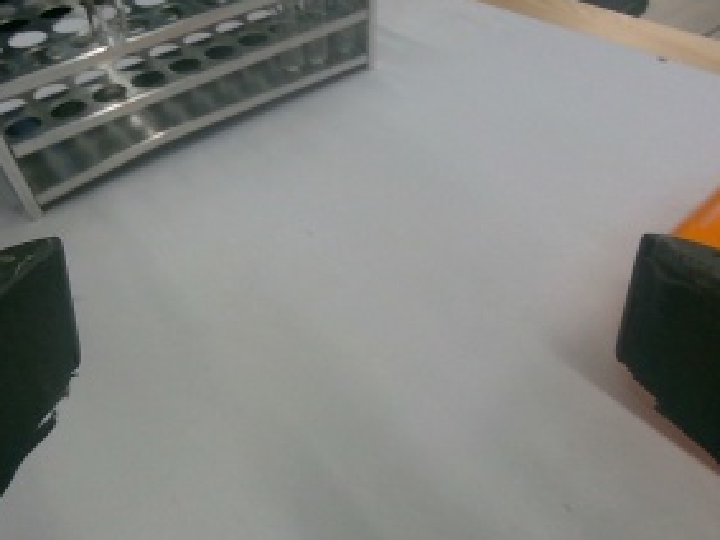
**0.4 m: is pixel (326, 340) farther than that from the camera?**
Nope.

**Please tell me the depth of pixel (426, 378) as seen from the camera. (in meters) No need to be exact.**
About 0.21 m.

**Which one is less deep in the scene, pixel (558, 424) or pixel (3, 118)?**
Pixel (558, 424).

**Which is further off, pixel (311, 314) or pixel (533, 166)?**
Pixel (533, 166).

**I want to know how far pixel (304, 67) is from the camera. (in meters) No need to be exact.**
About 0.35 m.

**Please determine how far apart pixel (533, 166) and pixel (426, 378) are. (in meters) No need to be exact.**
About 0.15 m.

